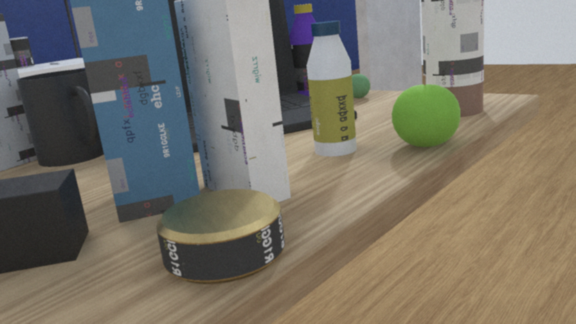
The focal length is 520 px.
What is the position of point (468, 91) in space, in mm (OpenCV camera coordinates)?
(228, -89, 653)

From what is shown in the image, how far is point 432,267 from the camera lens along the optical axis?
1508mm

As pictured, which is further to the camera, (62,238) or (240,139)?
(240,139)

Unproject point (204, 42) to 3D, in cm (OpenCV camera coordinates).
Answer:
(-6.9, -9.9, 42.8)

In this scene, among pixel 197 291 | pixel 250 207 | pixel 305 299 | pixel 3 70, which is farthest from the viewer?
pixel 305 299

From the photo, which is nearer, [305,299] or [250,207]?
[250,207]

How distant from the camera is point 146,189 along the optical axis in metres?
0.44

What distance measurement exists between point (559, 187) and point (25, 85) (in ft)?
6.30

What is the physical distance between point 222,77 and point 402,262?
1261 millimetres

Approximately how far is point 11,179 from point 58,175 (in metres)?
0.04

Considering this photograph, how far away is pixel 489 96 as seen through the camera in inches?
29.89

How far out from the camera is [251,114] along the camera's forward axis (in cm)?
41.4

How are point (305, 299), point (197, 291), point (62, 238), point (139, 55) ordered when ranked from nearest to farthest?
1. point (197, 291)
2. point (62, 238)
3. point (139, 55)
4. point (305, 299)

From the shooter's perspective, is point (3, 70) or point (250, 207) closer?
point (250, 207)

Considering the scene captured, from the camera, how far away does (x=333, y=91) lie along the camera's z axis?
538mm

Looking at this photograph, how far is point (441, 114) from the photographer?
1.702 feet

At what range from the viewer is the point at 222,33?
399mm

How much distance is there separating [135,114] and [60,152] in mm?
266

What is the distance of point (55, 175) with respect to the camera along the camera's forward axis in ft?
1.30

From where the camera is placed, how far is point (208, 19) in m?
0.41

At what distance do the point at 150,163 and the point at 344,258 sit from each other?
18.1cm

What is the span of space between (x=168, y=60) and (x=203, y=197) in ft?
0.40

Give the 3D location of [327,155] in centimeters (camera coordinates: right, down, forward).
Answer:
(4.3, -0.7, 56.1)
